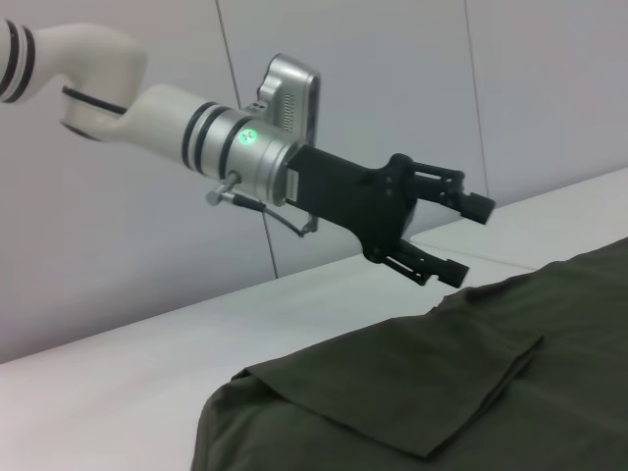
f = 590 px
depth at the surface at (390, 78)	917 millimetres.
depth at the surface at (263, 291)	805 millimetres.
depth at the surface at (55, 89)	741 millimetres.
